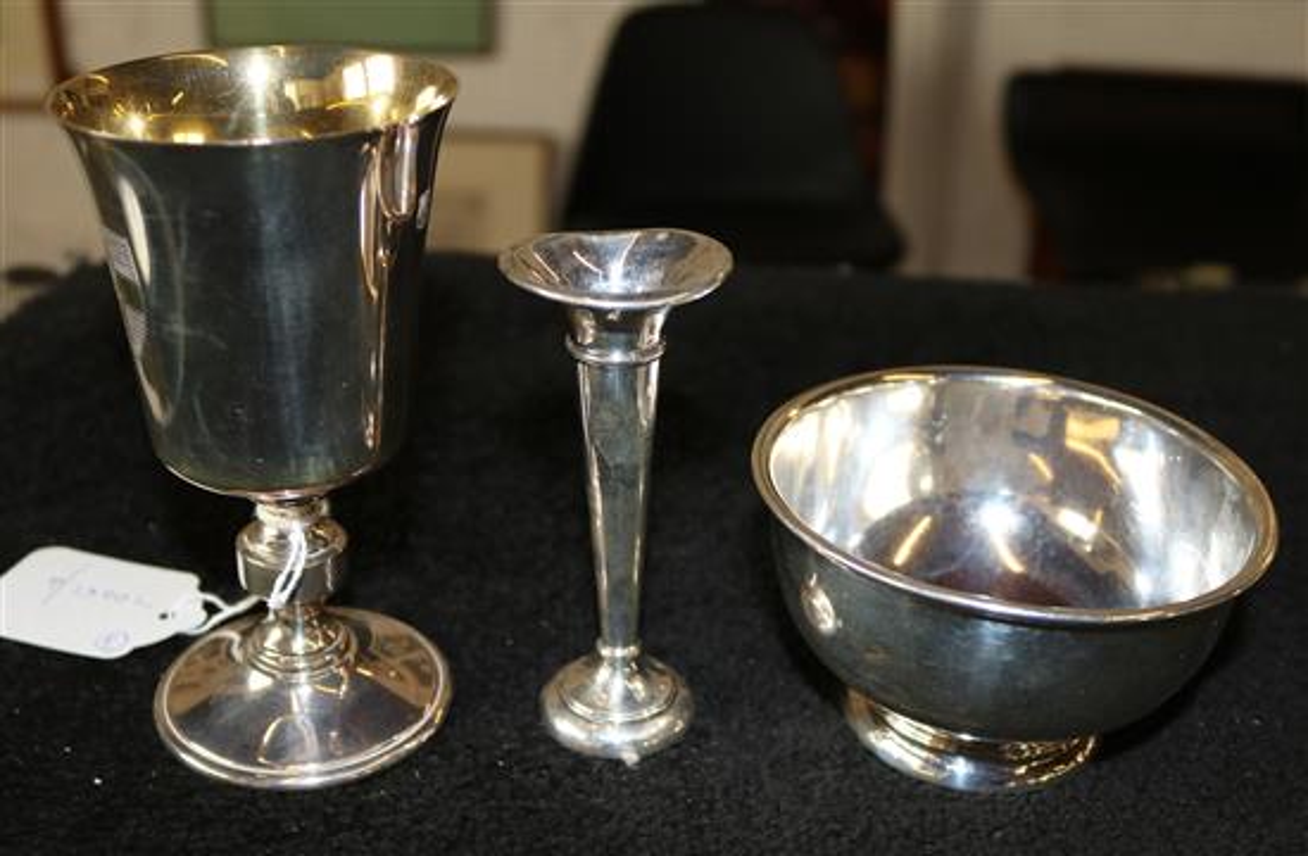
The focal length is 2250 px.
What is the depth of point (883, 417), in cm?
53.3
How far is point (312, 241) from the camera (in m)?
0.432
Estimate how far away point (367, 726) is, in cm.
48.2
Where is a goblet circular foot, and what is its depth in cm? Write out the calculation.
Pixel: (303, 702)
Edge pixels: (155, 721), (450, 685)
Apparent size = √((450 - 155)² + (721 - 685)²) = 297 px
Actual size ≈ 6.5 cm
Distance = focal length × actual size / apparent size = 2250 × 6.5 / 297 = 49.2 cm
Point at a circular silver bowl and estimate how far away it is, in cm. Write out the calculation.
Pixel: (1002, 562)
Edge pixels: (778, 529), (1254, 581)
Apparent size = √((1254 - 778)² + (581 - 529)²) = 479 px
Actual size ≈ 10.9 cm
Distance = focal length × actual size / apparent size = 2250 × 10.9 / 479 = 51.2 cm
